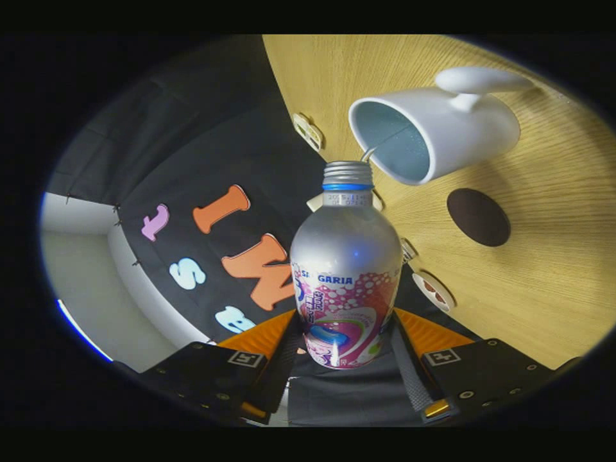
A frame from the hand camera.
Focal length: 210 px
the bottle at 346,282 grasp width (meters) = 0.057
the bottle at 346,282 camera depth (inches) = 3.7
